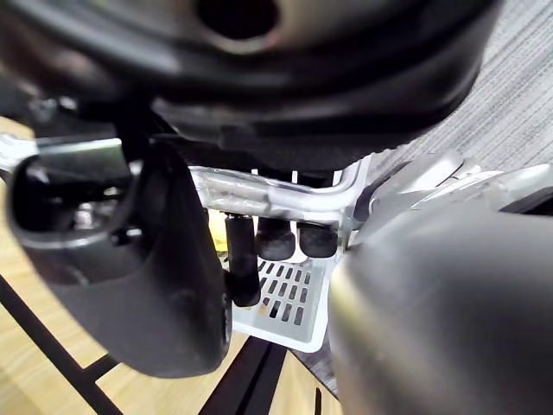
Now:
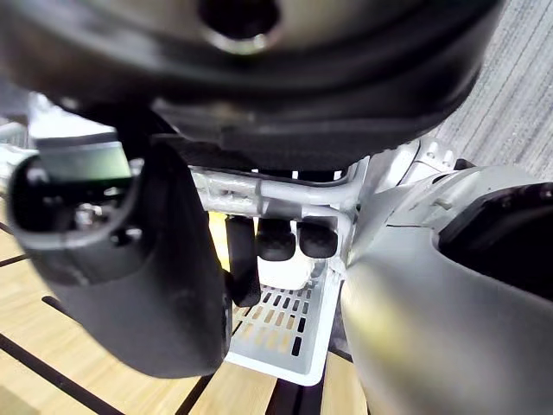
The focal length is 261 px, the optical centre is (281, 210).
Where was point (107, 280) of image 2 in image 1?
on the gripper
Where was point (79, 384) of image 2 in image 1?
out of view
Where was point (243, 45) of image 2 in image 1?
moved
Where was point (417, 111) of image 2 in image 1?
on the gripper
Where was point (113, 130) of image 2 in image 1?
moved
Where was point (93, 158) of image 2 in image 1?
moved
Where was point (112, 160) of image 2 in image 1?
moved
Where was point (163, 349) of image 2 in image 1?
on the gripper
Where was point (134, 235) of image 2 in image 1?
on the gripper
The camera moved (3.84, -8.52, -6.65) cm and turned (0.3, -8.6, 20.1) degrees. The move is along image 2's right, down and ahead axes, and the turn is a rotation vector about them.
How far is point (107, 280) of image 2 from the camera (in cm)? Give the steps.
Same point in image 1: it moves with the camera, so can't triangulate
Depth by eye ≈ 4.4 cm
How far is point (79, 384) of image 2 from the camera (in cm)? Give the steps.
Same point in image 1: out of view, so can't triangulate
Depth by eye ≈ 30.9 cm
